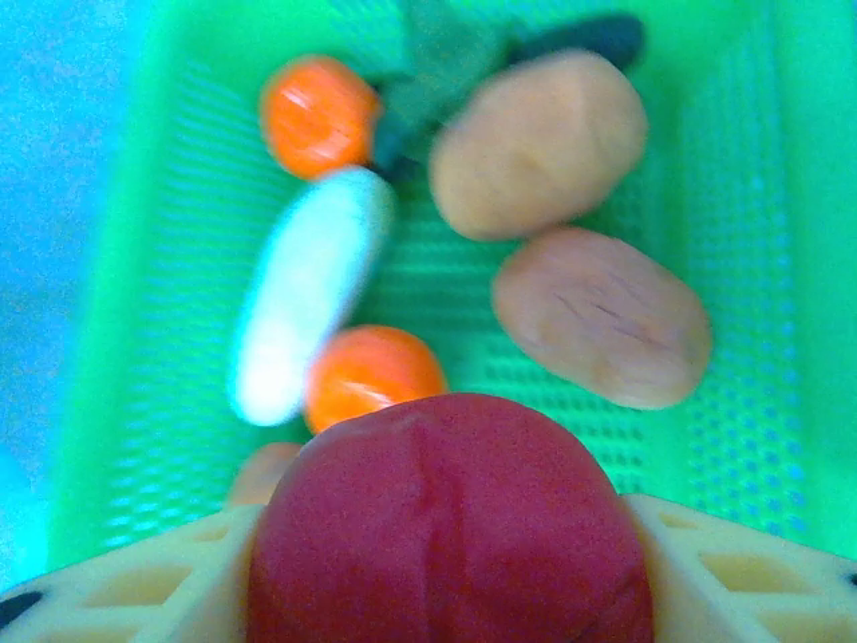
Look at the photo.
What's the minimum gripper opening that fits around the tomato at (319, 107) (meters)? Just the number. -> 0.058
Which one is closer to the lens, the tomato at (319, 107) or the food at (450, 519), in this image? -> food
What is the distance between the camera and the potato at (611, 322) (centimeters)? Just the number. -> 19.6
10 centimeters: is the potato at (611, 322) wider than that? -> No
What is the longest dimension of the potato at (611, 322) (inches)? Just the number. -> 3.4
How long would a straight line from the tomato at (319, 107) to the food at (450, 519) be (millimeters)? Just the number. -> 226
